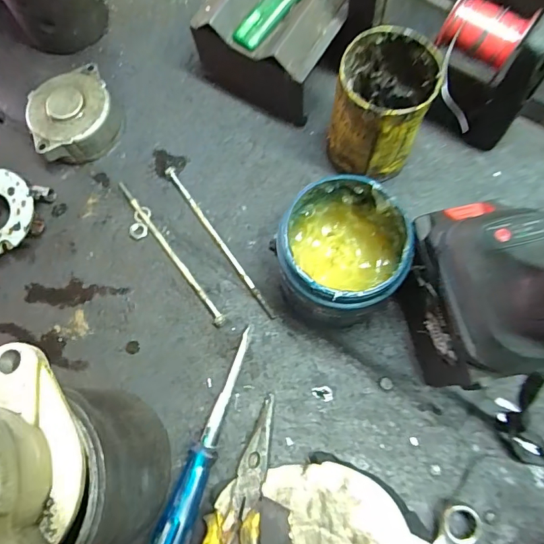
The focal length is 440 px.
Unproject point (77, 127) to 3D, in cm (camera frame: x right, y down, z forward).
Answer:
(-17.6, -13.2, 38.9)

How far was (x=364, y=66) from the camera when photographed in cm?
34.6

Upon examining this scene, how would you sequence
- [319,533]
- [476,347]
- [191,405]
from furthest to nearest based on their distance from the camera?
[191,405] > [319,533] > [476,347]

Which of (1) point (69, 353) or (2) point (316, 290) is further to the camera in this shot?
(1) point (69, 353)

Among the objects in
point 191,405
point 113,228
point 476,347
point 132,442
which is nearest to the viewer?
point 476,347

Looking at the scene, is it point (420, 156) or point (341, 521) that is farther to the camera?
point (420, 156)

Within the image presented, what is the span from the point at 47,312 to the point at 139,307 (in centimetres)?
8.1

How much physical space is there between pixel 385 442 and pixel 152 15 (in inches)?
19.14

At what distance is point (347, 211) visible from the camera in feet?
1.103

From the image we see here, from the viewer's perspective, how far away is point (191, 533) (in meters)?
0.325

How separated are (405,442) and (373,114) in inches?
9.77

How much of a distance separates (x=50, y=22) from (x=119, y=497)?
1.406ft

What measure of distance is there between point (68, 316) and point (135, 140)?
177 millimetres

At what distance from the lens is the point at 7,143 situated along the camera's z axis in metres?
0.456

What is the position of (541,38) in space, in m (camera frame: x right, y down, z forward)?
(0.177, -0.154, 0.273)

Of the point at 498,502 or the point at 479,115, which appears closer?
the point at 498,502

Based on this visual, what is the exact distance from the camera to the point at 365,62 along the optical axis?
343 mm

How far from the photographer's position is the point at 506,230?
0.245 meters

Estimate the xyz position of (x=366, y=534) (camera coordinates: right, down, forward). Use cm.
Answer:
(6.5, 18.0, 31.7)

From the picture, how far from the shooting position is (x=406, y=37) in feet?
1.024

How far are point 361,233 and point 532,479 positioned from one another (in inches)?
8.65

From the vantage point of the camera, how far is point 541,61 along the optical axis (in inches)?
11.03

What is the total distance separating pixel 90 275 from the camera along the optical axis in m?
0.394
